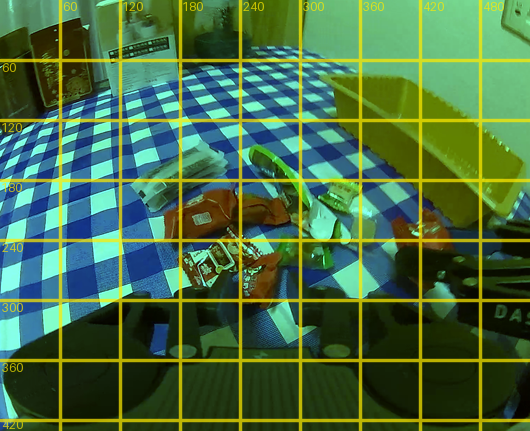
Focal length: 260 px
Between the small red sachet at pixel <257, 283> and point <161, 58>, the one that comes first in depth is the small red sachet at pixel <257, 283>.
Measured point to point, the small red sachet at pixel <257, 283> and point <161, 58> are 17.2 in apart.
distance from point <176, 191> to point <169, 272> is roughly 3.1 in
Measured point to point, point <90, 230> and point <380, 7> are 26.2 in apart.
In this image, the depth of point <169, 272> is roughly 7.1 in.
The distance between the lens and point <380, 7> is 16.0 in.
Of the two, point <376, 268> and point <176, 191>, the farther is point <176, 191>.
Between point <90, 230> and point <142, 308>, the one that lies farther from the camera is point <90, 230>.
